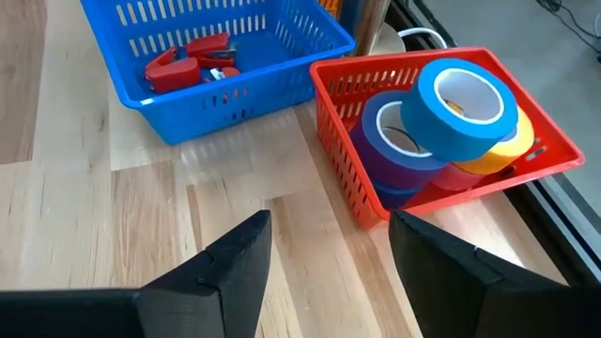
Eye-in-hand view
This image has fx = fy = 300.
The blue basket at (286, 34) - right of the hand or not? No.
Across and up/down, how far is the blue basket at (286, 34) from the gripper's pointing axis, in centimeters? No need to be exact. Left by 3 centimeters, up by 7 centimeters.
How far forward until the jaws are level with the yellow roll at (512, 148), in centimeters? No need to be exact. 9 centimeters.
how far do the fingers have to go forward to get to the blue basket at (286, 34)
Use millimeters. 202 millimeters.
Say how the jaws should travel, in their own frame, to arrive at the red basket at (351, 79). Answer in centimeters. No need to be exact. Right by 2 centimeters, up by 4 centimeters, forward by 13 centimeters.
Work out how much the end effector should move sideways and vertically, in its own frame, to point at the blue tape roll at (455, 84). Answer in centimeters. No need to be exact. Right by 8 centimeters, up by 4 centimeters.
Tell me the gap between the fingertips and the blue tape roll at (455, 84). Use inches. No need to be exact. 5 inches.
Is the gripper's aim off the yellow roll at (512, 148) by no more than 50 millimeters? No.
